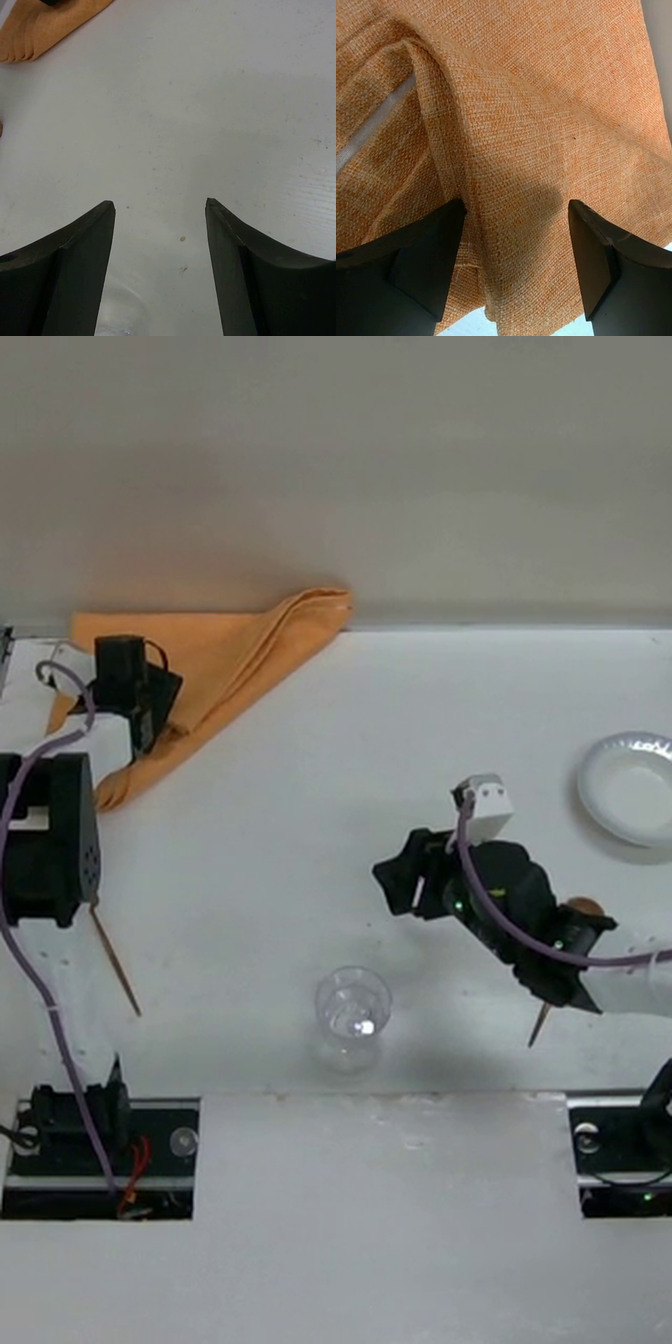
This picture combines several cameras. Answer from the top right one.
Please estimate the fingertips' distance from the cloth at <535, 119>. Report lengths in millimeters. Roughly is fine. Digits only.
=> 47
